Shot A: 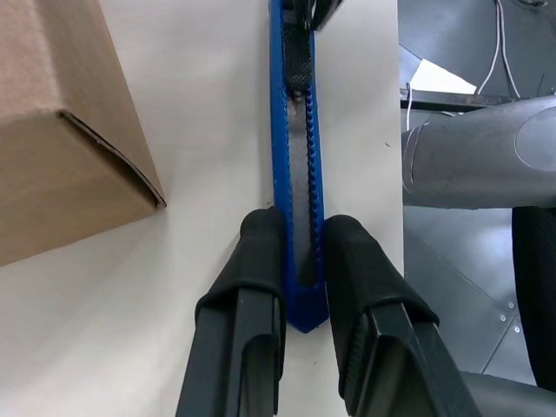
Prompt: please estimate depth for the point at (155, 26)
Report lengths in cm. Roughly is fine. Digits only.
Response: 13

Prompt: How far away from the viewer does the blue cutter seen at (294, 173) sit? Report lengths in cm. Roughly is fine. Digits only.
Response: 11

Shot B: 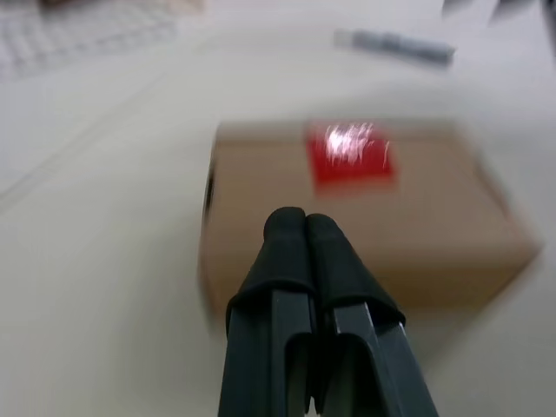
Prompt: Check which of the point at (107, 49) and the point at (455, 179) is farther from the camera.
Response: point at (107, 49)

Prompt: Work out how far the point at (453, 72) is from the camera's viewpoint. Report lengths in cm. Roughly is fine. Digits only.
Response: 36

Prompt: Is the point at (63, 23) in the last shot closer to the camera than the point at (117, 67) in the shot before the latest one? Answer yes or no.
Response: no

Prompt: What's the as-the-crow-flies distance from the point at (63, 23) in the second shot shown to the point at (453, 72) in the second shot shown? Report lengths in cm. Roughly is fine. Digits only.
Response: 52

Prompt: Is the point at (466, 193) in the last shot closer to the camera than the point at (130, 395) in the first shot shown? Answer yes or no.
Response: no

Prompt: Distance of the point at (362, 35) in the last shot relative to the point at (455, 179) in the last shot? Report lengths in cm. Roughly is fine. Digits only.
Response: 35

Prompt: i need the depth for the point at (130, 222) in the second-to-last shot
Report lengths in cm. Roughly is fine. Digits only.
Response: 11

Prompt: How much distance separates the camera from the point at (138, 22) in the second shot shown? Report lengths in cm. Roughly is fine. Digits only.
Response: 47

